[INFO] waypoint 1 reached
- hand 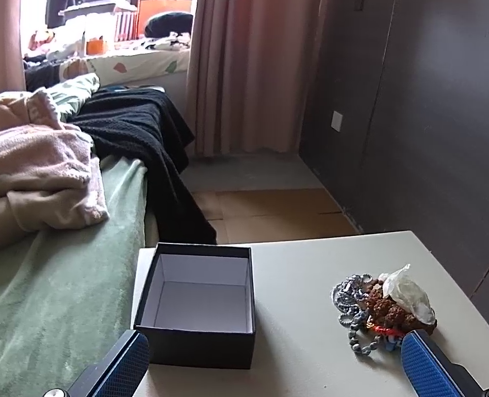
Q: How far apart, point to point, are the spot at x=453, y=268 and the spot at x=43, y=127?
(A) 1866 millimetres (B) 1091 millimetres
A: B
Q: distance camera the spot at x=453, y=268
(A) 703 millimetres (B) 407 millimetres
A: A
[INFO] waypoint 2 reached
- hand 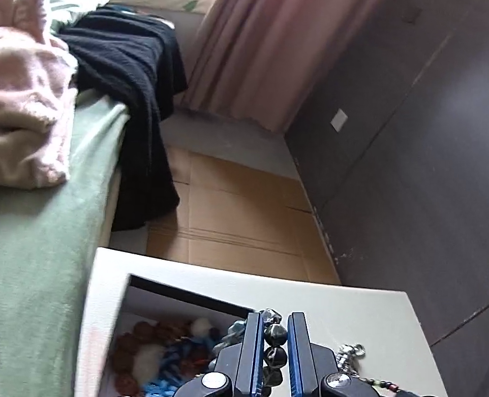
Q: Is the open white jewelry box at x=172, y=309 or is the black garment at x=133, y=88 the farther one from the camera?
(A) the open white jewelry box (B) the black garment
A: B
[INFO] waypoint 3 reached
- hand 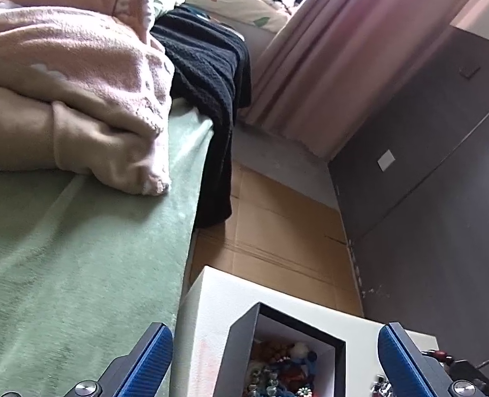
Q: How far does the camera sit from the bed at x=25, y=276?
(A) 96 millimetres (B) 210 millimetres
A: B
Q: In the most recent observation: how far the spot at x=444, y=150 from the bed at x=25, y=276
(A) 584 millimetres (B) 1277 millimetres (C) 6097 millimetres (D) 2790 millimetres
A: B
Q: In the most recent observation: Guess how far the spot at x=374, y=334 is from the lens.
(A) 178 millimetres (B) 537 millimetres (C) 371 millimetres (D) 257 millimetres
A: C
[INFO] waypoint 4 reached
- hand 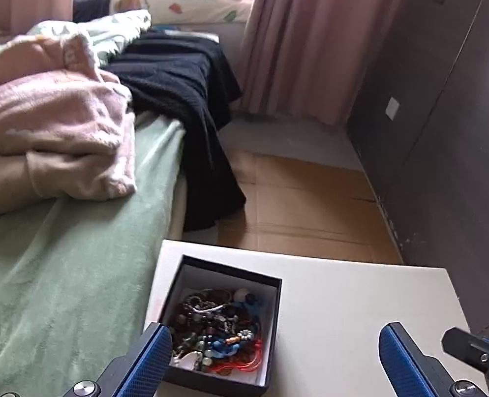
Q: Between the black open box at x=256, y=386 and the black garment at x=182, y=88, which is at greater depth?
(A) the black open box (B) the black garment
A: B
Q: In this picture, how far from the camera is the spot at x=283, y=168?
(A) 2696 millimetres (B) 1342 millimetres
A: B
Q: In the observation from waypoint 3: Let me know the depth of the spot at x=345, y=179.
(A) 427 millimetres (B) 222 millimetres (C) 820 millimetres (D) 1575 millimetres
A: D
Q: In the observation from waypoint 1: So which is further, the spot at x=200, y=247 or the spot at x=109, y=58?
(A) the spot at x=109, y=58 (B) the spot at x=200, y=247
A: A
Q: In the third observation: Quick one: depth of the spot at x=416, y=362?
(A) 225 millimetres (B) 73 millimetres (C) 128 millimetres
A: B
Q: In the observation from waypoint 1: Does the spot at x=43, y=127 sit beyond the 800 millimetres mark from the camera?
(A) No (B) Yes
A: A
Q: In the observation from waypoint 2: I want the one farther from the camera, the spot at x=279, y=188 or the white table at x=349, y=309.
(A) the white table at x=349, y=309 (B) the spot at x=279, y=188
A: B
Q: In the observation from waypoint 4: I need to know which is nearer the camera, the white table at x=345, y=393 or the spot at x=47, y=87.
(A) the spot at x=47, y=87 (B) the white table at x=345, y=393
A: B
